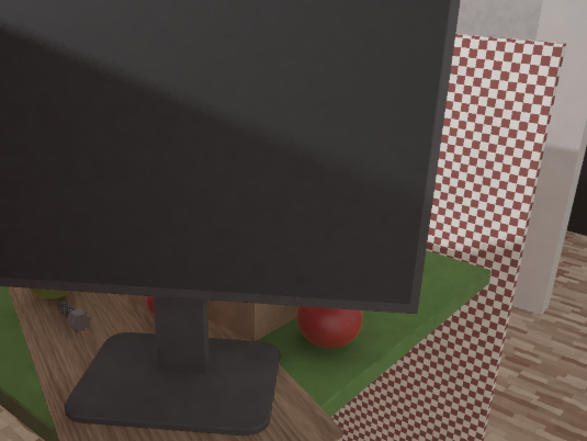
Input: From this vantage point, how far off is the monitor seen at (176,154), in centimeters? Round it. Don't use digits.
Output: sixty centimetres
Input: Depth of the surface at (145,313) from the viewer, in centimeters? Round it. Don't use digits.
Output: eighty-five centimetres
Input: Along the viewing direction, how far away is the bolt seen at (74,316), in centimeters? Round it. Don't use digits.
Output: seventy-nine centimetres
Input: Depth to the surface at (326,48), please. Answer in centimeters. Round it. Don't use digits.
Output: fifty-six centimetres
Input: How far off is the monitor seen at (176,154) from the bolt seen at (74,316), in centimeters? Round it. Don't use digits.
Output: thirty-one centimetres
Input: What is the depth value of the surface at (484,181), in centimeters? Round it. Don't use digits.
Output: one hundred eleven centimetres
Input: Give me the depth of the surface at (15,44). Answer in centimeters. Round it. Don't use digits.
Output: fifty-eight centimetres
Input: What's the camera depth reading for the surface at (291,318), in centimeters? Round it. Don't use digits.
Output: eighty-four centimetres
